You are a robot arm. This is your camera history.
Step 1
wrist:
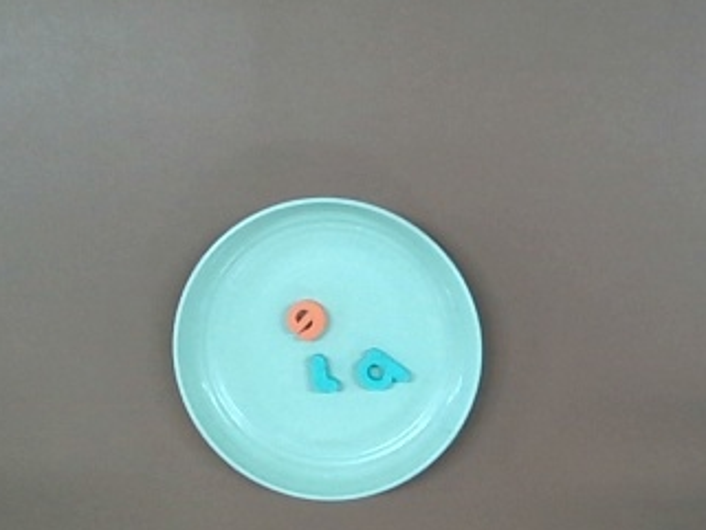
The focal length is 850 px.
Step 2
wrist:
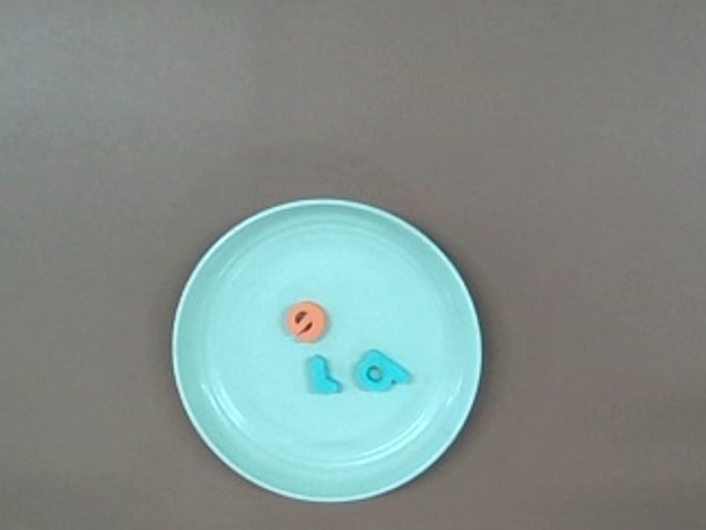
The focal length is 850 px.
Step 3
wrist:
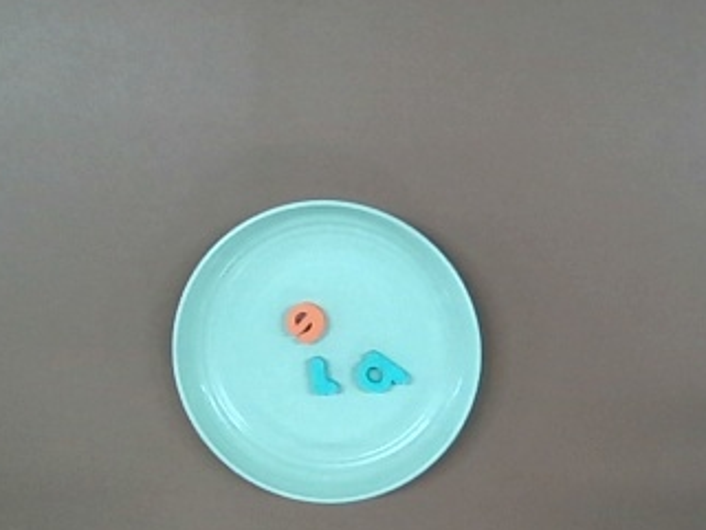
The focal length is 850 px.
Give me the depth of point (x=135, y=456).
591 mm
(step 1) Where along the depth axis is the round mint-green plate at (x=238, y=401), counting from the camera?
571 mm
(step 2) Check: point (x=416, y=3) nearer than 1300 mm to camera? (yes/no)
yes
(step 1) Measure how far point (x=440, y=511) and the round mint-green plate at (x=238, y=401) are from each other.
157 mm
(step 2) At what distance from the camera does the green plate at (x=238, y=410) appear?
571 mm
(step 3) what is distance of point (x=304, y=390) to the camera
568 mm
